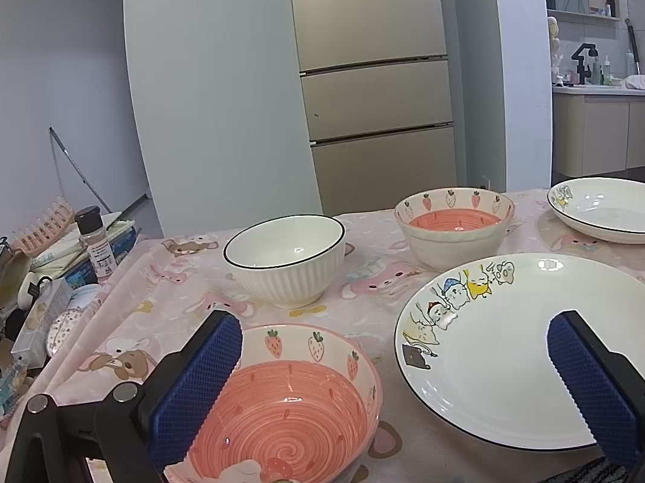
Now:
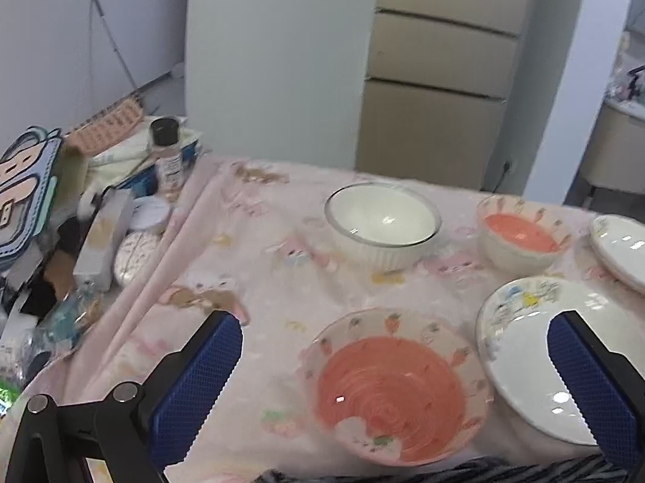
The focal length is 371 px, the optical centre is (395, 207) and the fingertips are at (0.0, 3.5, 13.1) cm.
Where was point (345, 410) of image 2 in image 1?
[234, 455]
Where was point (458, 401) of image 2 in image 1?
[363, 422]
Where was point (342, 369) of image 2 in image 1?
[230, 409]
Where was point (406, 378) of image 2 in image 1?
[311, 409]
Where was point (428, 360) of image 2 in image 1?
[328, 381]
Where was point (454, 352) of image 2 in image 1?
[347, 362]
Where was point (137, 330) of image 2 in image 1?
[55, 391]
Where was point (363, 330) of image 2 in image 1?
[246, 358]
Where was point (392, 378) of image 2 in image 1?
[296, 412]
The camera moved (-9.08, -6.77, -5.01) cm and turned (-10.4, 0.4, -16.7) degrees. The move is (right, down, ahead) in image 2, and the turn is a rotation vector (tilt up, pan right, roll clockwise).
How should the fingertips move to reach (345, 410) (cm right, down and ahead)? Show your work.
In image 1: (234, 455)
Lens distortion: too large to triangulate
Depth ~ 23.8 cm
Right of the camera ~ -3.6 cm
Down from the camera ~ 14.8 cm
Offset = (right, down, depth) - fingertips = (-3.6, 14.8, 23.8) - (0.0, 3.5, 13.1) = (-3.6, 11.3, 10.7) cm
Between the fingers? no
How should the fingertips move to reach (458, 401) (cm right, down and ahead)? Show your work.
In image 1: (363, 422)
Lens distortion: too large to triangulate
Depth ~ 23.7 cm
Right of the camera ~ 4.6 cm
Down from the camera ~ 14.0 cm
Offset = (right, down, depth) - fingertips = (4.6, 14.0, 23.7) - (0.0, 3.5, 13.1) = (4.6, 10.5, 10.6) cm
Between the fingers? no
